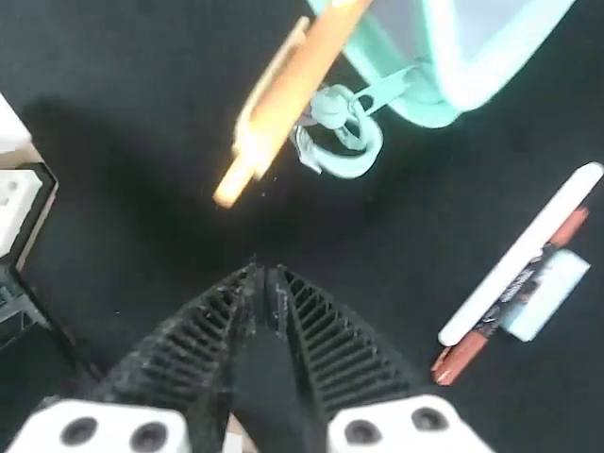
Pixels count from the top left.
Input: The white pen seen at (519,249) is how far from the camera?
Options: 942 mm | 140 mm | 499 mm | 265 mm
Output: 265 mm
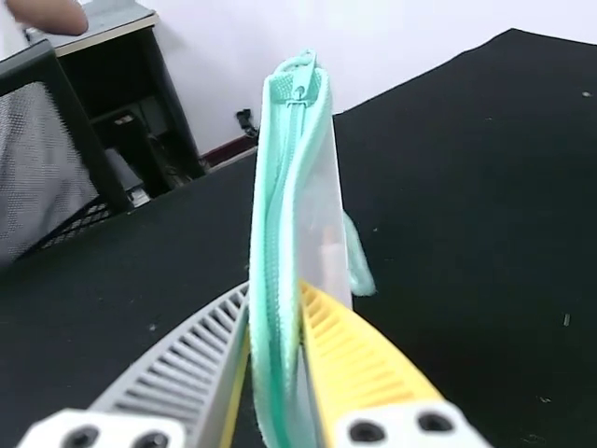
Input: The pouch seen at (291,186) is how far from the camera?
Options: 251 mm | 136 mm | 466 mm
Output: 136 mm
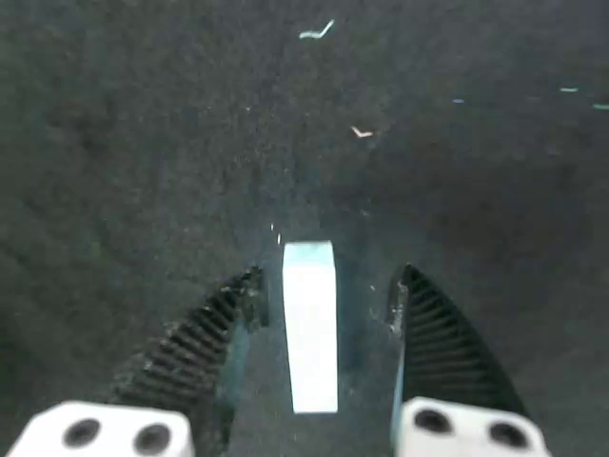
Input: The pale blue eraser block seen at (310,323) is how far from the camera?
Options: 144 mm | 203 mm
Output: 144 mm
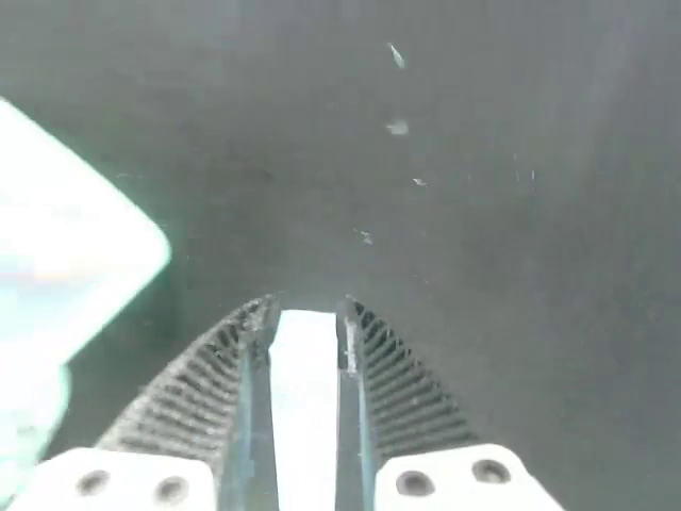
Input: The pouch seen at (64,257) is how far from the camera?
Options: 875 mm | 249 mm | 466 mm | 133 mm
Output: 249 mm
